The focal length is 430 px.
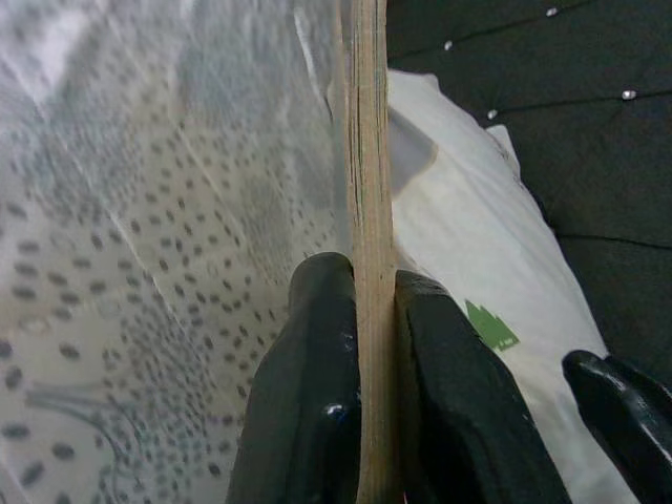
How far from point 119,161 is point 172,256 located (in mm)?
71

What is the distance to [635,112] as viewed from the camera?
0.633 meters

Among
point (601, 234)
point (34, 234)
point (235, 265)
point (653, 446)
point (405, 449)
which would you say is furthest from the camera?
point (601, 234)

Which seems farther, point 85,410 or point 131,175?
point 131,175

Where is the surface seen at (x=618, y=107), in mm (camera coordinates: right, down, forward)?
(434, -220, 652)

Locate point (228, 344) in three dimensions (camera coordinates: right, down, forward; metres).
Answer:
(-0.071, 0.061, 0.278)

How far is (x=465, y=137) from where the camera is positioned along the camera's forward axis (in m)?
0.516

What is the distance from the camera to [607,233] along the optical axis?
59.7 centimetres

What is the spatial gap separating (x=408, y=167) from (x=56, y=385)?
1.199 feet

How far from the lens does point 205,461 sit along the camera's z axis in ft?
0.746

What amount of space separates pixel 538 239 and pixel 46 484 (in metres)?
0.447

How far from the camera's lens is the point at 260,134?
45.1 centimetres

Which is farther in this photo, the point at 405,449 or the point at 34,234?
the point at 34,234

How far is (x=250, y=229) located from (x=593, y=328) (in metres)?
0.378

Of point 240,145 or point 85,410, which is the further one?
point 240,145

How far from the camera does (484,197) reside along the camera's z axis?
44.2 cm

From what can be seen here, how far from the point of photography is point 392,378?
0.076 m

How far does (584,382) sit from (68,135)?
317 mm

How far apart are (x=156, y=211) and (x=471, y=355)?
263 mm

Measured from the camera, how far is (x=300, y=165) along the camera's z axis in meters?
0.496

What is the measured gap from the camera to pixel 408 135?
0.485 m

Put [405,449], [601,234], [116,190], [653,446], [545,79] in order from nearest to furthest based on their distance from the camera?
[405,449] < [653,446] < [116,190] < [601,234] < [545,79]

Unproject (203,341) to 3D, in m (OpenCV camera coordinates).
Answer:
(-0.082, 0.056, 0.263)
